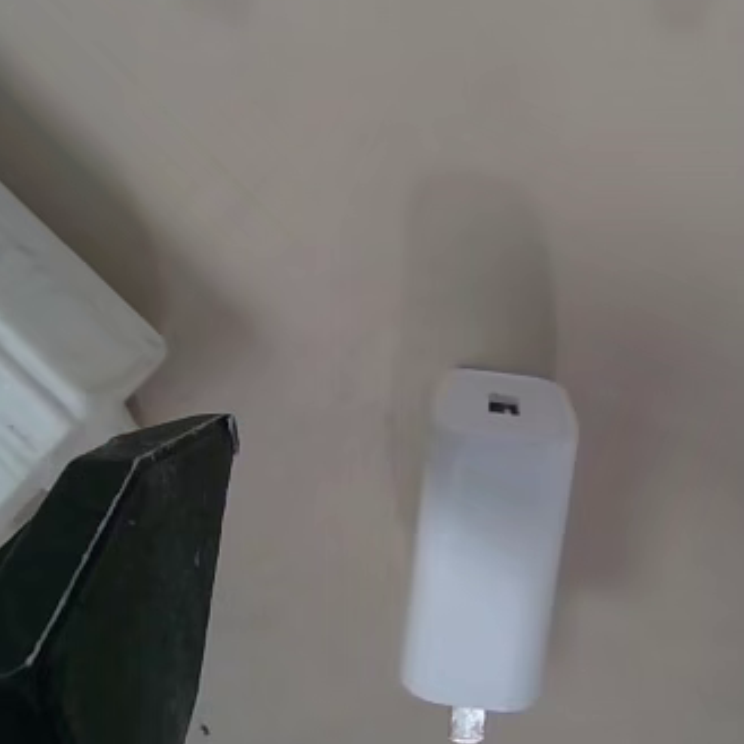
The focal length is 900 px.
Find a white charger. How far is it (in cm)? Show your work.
Position in the image: (505, 430)
Endpoints: (466, 741), (510, 375)
Apparent span = √((510 − 466)² + (741 − 375)²) = 369 px
Physical span ≈ 6.3 cm
Distance = focal length × physical span / apparent span = 900 × 6.3 / 369 = 15.4 cm
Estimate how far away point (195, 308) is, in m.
0.171
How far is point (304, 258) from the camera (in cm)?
16.7
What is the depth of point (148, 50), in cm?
15.8
